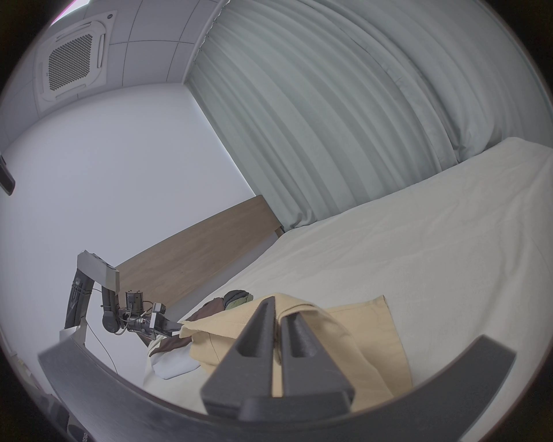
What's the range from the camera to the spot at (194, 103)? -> About 142.5 centimetres.
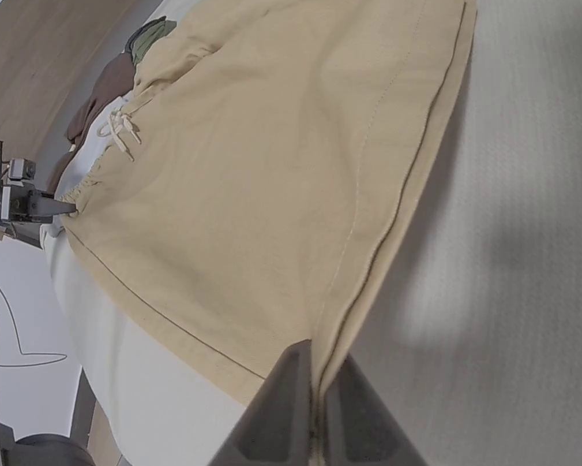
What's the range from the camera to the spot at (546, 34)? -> About 8.1 centimetres.
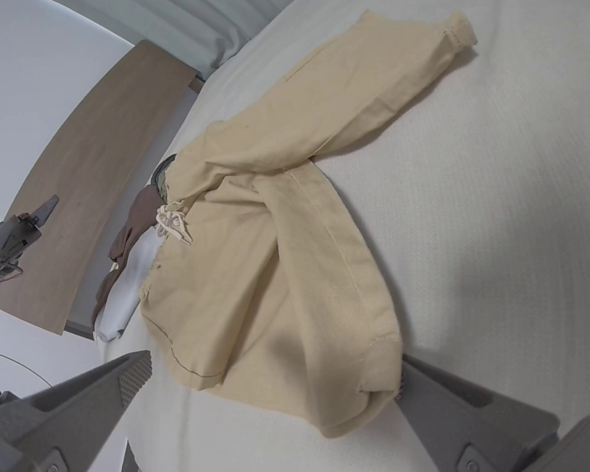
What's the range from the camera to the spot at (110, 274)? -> About 49.0 centimetres.
